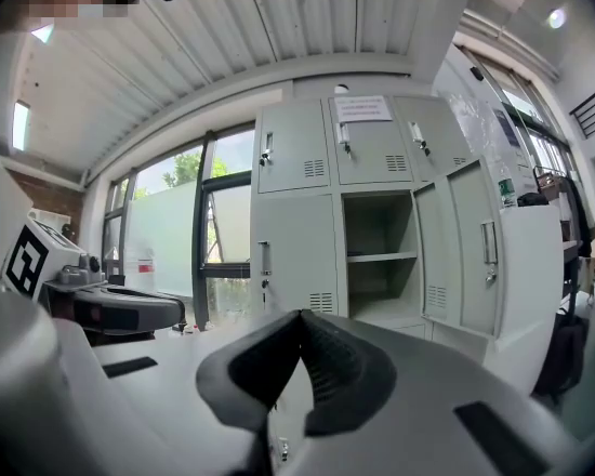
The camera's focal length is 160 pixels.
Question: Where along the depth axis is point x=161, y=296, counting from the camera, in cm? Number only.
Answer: 14.3

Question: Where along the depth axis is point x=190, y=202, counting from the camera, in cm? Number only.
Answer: 153.6

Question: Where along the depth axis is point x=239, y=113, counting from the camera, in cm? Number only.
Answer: 135.1

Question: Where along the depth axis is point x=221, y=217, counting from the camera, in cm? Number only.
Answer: 150.0

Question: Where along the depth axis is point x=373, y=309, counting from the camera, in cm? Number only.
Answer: 56.1

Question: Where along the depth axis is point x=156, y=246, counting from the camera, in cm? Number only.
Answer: 160.9

